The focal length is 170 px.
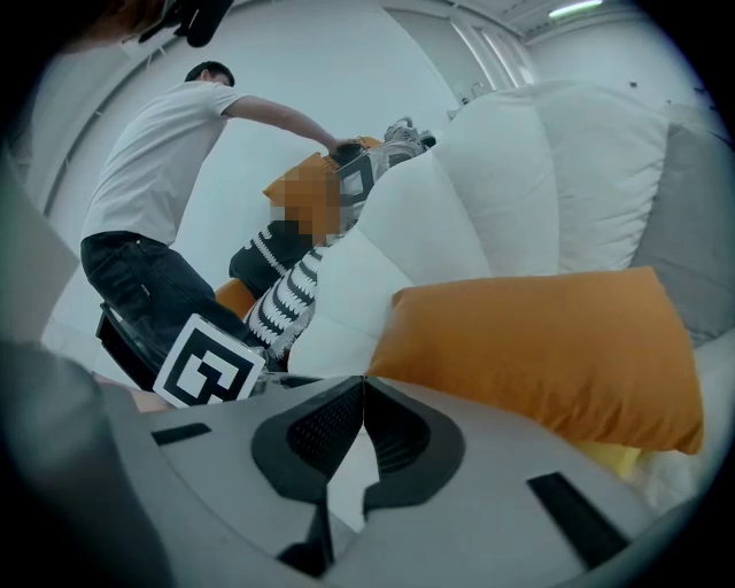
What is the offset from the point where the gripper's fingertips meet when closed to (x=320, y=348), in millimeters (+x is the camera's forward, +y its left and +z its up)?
(197, 77, -53)

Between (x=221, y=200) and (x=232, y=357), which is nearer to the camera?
(x=232, y=357)

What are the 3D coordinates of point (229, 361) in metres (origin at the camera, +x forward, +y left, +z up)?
(0.100, 0.098, -0.050)

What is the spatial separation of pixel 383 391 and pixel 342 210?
736 millimetres

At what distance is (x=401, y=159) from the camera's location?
0.476m

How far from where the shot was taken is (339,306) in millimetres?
320

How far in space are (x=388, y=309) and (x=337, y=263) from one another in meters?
0.161

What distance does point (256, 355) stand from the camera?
112 millimetres

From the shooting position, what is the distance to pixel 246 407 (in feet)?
0.198

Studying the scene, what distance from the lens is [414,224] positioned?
32.2 cm

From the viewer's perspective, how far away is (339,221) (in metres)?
0.776

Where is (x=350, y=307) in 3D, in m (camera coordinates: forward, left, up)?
(0.311, 0.029, -0.030)

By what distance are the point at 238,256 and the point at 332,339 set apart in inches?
38.49

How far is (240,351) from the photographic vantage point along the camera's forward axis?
0.346ft

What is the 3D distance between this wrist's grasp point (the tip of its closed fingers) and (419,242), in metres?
0.280

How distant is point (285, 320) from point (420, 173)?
511 mm

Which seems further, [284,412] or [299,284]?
[299,284]

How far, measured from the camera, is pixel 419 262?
32.6 cm

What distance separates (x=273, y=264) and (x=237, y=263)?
0.243m

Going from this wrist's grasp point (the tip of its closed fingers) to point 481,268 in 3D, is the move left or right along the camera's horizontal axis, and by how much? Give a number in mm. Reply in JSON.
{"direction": "right", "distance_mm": 227}

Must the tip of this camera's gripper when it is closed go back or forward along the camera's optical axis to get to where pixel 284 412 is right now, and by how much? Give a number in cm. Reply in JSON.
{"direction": "back", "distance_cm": 4.7}

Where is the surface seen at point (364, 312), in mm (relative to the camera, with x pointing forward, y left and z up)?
(299, 4, -39)

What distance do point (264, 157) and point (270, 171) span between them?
100 mm

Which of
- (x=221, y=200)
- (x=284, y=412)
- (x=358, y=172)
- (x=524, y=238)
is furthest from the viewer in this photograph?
(x=221, y=200)

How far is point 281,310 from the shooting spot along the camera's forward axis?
0.491 m

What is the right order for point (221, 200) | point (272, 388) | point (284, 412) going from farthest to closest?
point (221, 200) > point (272, 388) > point (284, 412)

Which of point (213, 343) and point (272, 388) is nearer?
point (213, 343)
